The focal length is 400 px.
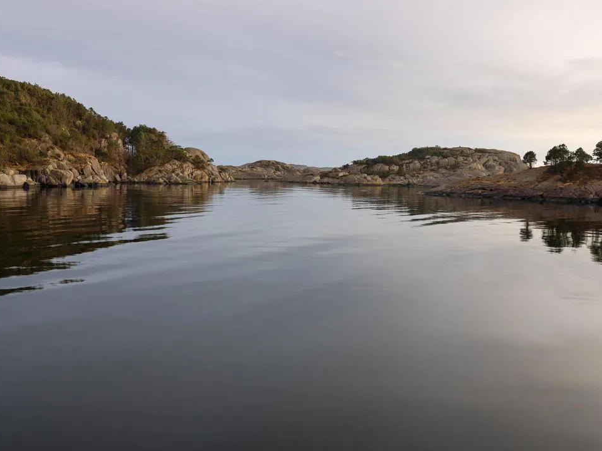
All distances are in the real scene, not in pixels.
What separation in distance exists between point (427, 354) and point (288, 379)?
10.2ft

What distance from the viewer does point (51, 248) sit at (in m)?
18.5

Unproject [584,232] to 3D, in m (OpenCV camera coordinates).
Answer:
(21.40, 0.50, 31.32)

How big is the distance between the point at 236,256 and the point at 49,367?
11468mm

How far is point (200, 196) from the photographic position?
71.8m

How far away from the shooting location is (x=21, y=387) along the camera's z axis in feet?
20.5

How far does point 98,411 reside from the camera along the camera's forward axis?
565 cm

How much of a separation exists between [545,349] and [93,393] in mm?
8997

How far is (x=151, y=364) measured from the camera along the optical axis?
23.9ft

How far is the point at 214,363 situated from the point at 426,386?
383 centimetres

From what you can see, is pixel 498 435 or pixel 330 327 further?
pixel 330 327

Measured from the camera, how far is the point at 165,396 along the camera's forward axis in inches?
243

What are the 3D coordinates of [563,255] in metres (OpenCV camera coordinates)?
(13.16, 1.53, 20.77)

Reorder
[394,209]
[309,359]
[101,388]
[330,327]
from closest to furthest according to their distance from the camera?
[101,388]
[309,359]
[330,327]
[394,209]

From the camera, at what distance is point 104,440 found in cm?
504

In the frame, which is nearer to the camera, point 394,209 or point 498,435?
point 498,435

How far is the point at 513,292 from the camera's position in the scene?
529 inches

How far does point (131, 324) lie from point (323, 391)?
17.2ft

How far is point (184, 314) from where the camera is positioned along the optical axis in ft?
33.4

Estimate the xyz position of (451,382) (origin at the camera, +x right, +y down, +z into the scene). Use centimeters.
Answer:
(262, 275, 709)

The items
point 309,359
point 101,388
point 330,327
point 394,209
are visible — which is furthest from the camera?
point 394,209

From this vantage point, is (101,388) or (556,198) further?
(556,198)

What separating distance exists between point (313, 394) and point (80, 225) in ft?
87.7
